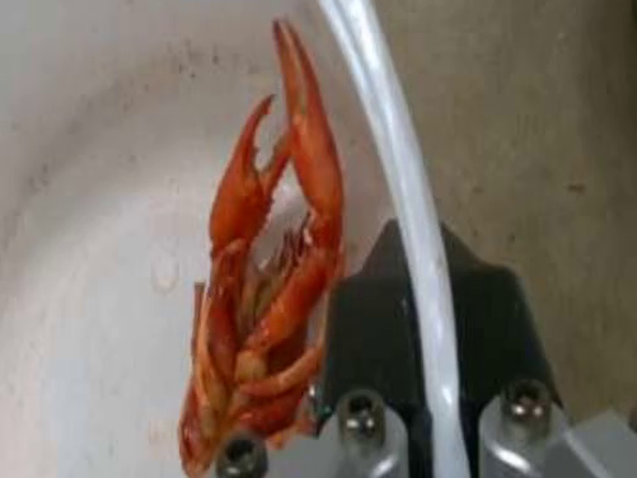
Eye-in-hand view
Q: What's the straight distance from the spot at (534, 275) over to the spot at (571, 20) in m? Leave out the unit.
A: 0.248
Q: Find the depth of the spot at (576, 101). Use m. Leave out the unit.
A: 0.750
Q: Guess how far the spot at (571, 20) is from the lens. Use m. Leave out the unit.
A: 0.763
